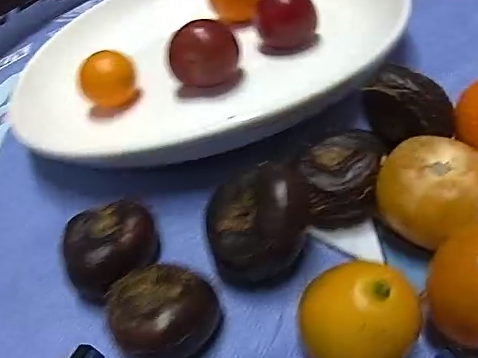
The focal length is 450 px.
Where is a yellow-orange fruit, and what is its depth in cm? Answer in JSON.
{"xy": [358, 327], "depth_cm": 11.2}
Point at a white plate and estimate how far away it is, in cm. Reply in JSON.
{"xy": [200, 138], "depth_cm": 17.1}
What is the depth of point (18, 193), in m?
0.24
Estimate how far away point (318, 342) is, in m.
0.12
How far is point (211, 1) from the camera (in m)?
0.28
